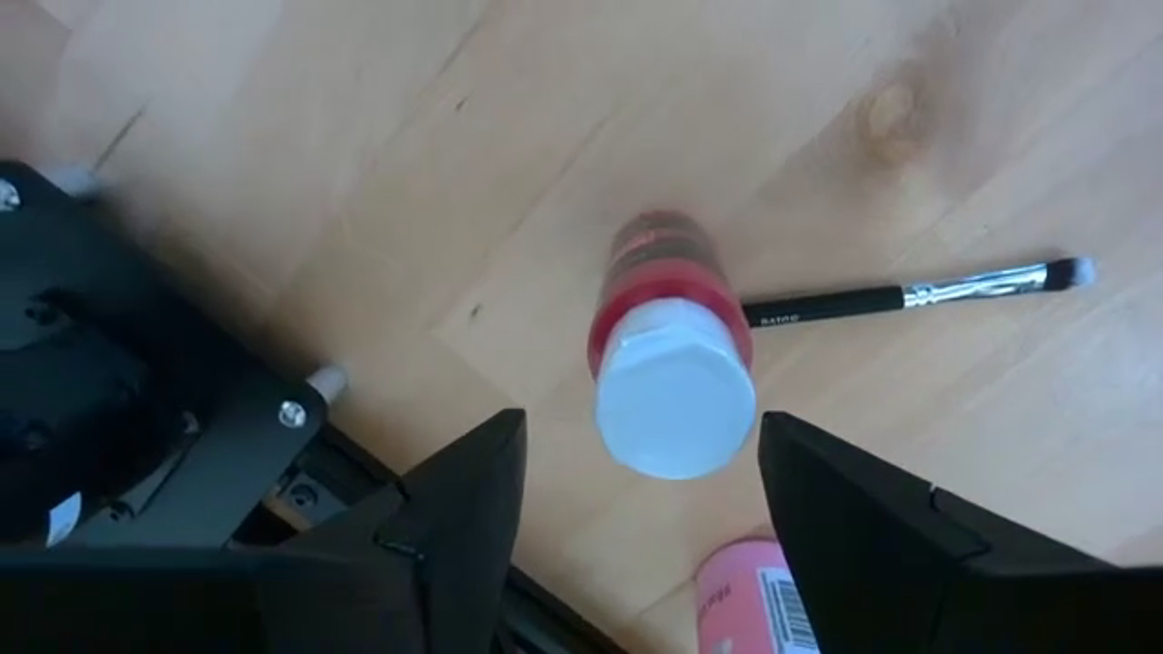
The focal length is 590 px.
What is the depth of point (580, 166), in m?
0.181
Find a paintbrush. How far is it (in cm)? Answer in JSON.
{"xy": [1067, 273], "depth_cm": 17.3}
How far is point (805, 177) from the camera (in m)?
0.176
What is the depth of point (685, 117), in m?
0.173
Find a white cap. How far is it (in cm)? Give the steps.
Pixel: (676, 389)
Opposite edges: (675, 298), (675, 478)
Size in pixels = 478 - 298 = 180 px
Physical size ≈ 3.2 cm
Distance = focal length × physical size / size in pixels = 590 × 3.2 / 180 = 10.5 cm
